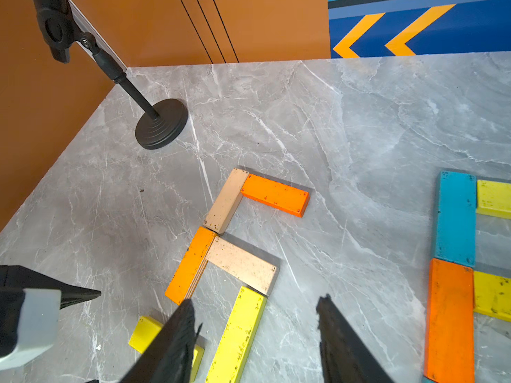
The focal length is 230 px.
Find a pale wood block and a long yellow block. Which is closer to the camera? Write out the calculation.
Pale wood block: pixel (225, 204), depth ≈ 31.9 cm
Long yellow block: pixel (228, 364), depth ≈ 22.9 cm
Depths: 22.9 < 31.9
Answer: long yellow block
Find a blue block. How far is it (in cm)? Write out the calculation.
Pixel: (457, 185)
Endpoints: (453, 262), (459, 173)
Size in pixels = √((459 - 453)² + (262 - 173)²) = 89 px
Actual size ≈ 8.8 cm
Depth = focal length × actual size / size in pixels = 230 × 8.8 / 89 = 22.7 cm
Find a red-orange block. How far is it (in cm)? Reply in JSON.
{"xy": [450, 343], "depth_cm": 18.7}
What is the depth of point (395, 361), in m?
0.203
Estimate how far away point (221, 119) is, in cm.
42.7
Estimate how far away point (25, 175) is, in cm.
52.4
